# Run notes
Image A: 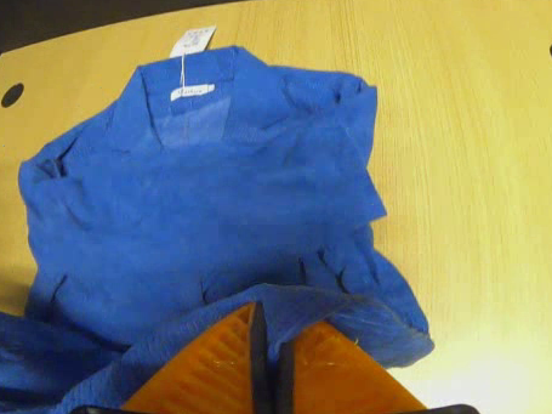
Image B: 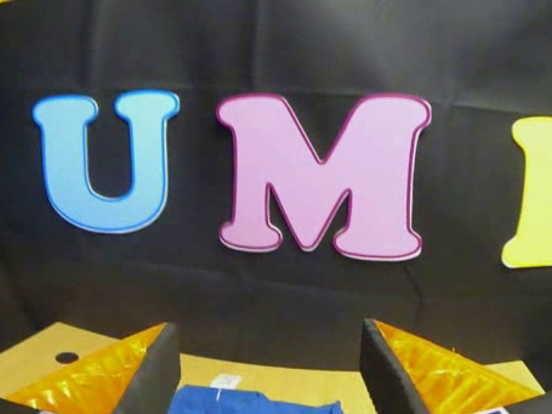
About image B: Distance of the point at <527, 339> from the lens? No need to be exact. Depth: 680 millimeters.
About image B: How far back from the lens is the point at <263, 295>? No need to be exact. Looks like 732 millimeters.
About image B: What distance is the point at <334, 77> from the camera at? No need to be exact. I'd say 627 millimeters.
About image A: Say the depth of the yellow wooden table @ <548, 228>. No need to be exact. That's 303 millimeters.
